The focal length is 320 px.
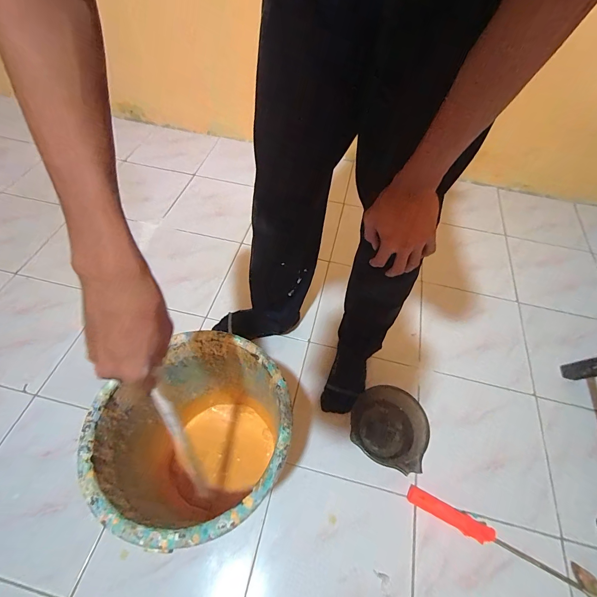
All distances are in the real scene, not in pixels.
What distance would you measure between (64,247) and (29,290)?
0.162 meters

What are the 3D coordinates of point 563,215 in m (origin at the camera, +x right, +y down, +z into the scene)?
(1.050, -0.329, 1.247)

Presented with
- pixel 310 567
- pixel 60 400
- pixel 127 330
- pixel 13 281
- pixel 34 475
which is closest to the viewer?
pixel 127 330

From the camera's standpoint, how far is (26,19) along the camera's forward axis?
218 mm

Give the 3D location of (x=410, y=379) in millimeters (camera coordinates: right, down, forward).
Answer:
(300, 215, 861)

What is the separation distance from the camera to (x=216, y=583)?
2.056 ft

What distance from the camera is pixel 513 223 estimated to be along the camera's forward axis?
122.0cm

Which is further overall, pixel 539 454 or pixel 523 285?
pixel 523 285

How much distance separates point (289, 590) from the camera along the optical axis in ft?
2.006

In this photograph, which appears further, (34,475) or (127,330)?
(34,475)

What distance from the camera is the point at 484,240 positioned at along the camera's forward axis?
113.6 cm

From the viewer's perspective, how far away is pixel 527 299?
40.78 inches

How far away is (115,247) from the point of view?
0.265 metres

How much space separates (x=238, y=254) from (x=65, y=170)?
0.815 m

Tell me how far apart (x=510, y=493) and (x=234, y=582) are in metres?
0.610

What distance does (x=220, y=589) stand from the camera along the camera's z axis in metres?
0.620

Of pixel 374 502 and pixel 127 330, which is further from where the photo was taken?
pixel 374 502

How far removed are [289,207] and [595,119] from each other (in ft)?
4.004

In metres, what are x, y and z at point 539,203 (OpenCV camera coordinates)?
(0.975, -0.386, 1.274)

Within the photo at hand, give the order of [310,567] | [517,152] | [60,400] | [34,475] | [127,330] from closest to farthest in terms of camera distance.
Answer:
[127,330], [310,567], [34,475], [60,400], [517,152]

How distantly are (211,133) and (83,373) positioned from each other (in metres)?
1.096

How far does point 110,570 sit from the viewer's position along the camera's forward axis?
628 millimetres

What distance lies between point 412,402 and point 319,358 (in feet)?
0.827
